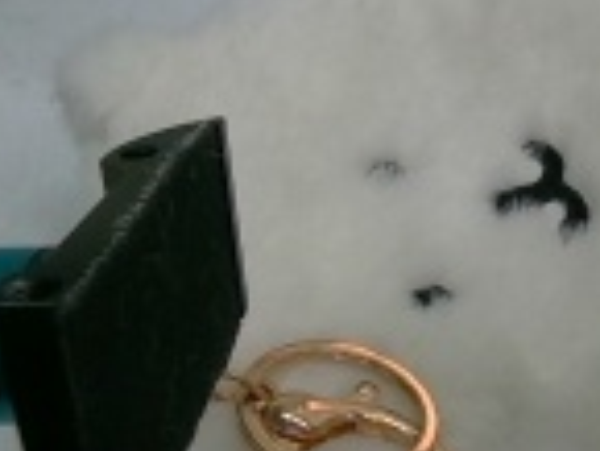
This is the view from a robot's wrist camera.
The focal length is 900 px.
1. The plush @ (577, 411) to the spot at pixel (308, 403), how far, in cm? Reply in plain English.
roughly 4.5 cm
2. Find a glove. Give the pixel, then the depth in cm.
There isn't a glove in this view.
